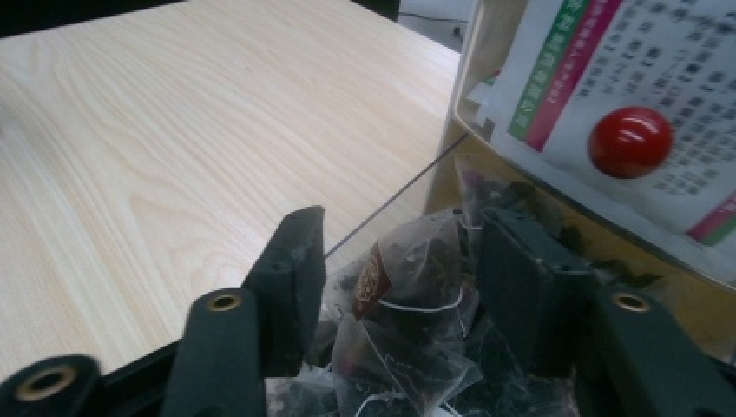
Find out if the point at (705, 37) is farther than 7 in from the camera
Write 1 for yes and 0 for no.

0

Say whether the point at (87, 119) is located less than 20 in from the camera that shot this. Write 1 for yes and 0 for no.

1

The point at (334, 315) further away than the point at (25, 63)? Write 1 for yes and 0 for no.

0

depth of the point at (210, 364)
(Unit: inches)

2.1 in

